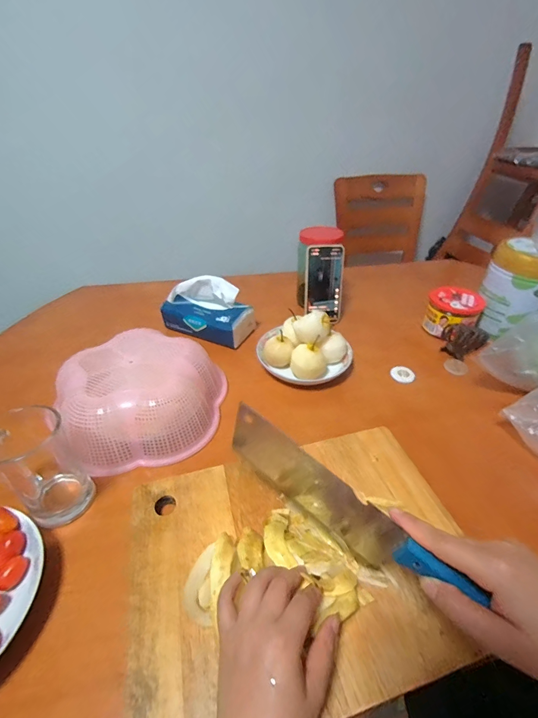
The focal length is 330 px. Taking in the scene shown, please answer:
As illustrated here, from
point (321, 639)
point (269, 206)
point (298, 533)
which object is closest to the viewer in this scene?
point (321, 639)

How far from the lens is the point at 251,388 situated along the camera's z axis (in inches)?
22.43

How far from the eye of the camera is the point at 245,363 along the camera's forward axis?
630mm

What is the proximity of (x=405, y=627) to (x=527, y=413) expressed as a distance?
33.2 cm

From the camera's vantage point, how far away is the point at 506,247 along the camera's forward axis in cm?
61.7

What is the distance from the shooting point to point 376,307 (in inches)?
31.37

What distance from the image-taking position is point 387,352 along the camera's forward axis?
66.0 centimetres

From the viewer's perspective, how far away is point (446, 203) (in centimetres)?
146.6

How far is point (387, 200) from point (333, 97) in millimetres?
441

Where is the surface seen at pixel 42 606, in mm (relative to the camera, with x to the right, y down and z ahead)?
(-217, 237, 321)

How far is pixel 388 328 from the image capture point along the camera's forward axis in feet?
2.392

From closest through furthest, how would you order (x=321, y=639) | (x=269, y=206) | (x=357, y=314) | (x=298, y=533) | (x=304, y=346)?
(x=321, y=639) → (x=298, y=533) → (x=304, y=346) → (x=357, y=314) → (x=269, y=206)

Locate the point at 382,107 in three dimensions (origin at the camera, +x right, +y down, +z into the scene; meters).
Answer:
(0.429, -0.953, 1.268)

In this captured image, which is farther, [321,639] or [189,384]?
[189,384]

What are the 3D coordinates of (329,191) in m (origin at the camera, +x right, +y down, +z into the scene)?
(0.254, -0.698, 1.394)

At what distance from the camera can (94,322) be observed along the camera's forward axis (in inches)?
30.26

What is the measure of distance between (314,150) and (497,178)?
745 mm

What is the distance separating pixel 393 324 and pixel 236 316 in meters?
0.349

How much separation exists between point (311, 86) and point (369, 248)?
63.4 cm

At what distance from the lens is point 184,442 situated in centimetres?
47.2

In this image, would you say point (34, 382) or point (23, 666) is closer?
point (23, 666)

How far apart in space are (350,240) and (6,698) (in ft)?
5.039

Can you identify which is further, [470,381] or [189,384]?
[470,381]
